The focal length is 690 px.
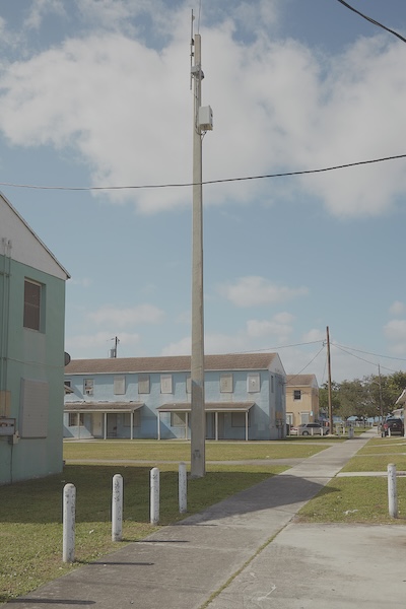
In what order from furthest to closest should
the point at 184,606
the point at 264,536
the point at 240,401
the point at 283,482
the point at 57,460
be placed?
1. the point at 240,401
2. the point at 57,460
3. the point at 283,482
4. the point at 264,536
5. the point at 184,606

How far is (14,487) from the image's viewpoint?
16.9m

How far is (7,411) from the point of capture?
17.8 metres

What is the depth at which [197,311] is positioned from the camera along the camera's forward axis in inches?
732

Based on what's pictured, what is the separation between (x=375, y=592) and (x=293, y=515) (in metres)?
5.31

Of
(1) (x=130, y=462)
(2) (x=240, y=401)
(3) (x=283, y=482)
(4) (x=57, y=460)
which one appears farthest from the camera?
(2) (x=240, y=401)

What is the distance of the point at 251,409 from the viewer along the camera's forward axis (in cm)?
5491

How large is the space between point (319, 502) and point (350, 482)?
3815 millimetres

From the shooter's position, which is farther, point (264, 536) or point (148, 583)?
point (264, 536)

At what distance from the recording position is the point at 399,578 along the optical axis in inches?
283

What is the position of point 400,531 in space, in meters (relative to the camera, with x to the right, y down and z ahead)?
(2.92, 3.35, 10.14)

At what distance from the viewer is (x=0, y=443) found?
58.2ft

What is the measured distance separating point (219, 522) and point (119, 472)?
9.65m

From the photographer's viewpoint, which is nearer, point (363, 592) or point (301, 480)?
point (363, 592)

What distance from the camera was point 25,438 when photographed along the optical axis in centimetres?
1870

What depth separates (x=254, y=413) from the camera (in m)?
54.8

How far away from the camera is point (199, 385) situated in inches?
727

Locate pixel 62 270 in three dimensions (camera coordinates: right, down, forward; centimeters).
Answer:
(-438, -106, 2138)

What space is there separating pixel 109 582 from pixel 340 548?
10.7 feet

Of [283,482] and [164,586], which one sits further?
[283,482]

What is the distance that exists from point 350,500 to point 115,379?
47.2 metres

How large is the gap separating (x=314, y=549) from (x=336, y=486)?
25.1 feet

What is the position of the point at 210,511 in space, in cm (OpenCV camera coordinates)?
(14, 369, 1227)
